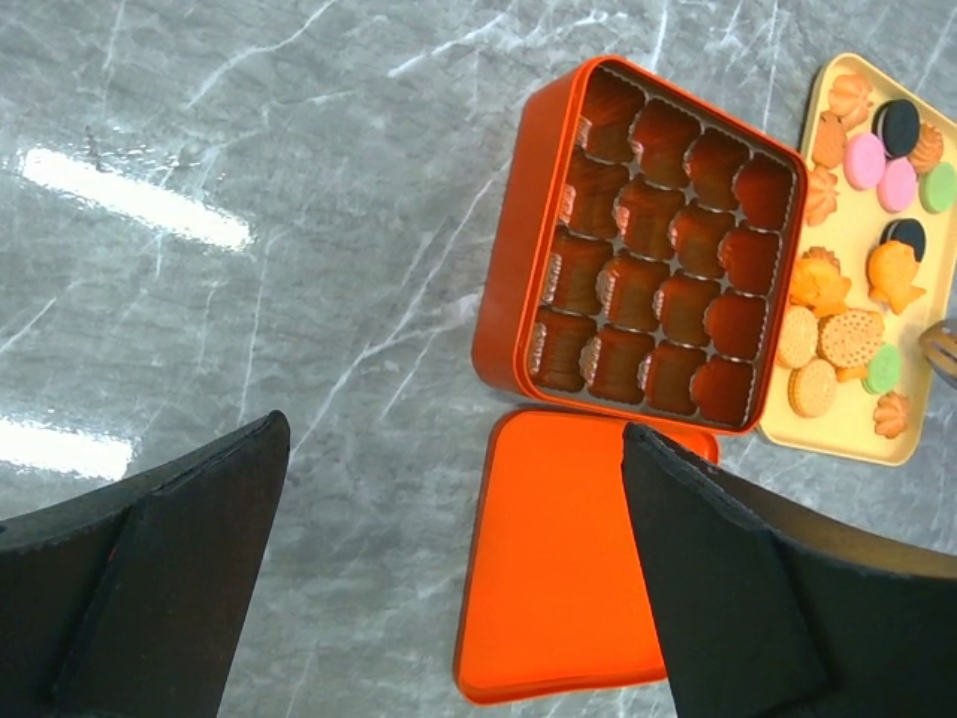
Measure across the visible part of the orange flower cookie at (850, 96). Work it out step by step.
Real span ≈ 4.0 cm
Edges: (848, 75), (853, 127)
Span in the image = √((853 − 848)² + (127 − 75)²) = 52 px
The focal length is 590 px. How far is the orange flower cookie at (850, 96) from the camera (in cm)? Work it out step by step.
Depth = focal length × real span ÷ span in the image = 590 × 4.0 ÷ 52 = 45.4 cm
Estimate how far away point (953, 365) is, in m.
0.50
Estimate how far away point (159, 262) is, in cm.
27.3
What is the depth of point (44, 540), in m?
0.07
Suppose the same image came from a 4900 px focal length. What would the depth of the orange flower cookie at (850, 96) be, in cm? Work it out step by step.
Depth = focal length × real span ÷ span in the image = 4900 × 4.0 ÷ 52 = 376.9 cm
